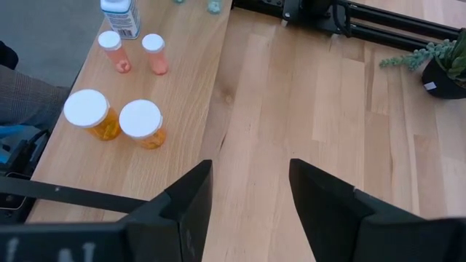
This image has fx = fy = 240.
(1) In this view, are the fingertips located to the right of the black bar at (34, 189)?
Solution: yes
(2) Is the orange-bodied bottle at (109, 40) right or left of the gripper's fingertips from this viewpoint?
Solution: left
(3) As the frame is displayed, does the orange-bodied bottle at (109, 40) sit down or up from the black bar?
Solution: up
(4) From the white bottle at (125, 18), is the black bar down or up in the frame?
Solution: down
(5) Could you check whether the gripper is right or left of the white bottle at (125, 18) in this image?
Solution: right
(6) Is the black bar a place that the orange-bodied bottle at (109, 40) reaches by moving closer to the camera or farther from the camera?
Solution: closer
